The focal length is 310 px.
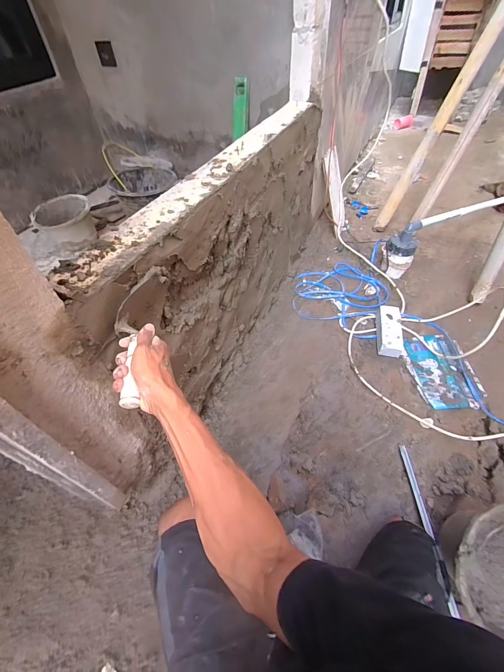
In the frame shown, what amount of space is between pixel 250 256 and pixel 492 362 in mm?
1030

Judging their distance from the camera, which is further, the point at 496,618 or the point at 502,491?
the point at 502,491

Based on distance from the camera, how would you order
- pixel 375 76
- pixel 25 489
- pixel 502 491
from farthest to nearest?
pixel 375 76
pixel 502 491
pixel 25 489

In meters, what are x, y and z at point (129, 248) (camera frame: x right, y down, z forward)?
(-0.208, -0.148, 0.526)

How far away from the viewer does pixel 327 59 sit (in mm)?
1127

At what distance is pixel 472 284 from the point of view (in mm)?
1354

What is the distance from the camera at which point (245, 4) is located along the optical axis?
1.105m

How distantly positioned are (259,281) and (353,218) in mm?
1054

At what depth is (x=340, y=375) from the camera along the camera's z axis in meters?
1.123

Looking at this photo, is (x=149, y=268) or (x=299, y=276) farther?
(x=299, y=276)

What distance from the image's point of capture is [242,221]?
857 millimetres

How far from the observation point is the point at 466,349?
117.5 cm

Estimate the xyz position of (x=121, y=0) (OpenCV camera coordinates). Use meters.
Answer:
(-0.528, -1.362, 1.255)

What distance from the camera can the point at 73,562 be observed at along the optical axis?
64.7 centimetres

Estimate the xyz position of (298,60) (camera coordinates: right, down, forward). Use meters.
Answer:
(0.160, -0.942, 1.059)

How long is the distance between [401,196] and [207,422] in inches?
58.88

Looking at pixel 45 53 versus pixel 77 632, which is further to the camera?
pixel 45 53

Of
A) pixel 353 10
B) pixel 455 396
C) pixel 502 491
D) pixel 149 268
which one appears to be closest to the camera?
pixel 149 268

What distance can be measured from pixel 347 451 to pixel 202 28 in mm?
1653

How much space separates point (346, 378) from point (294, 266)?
2.082 feet

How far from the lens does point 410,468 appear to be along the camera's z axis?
0.874m

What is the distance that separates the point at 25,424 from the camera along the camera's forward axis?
39.3 centimetres

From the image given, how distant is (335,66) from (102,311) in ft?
4.413
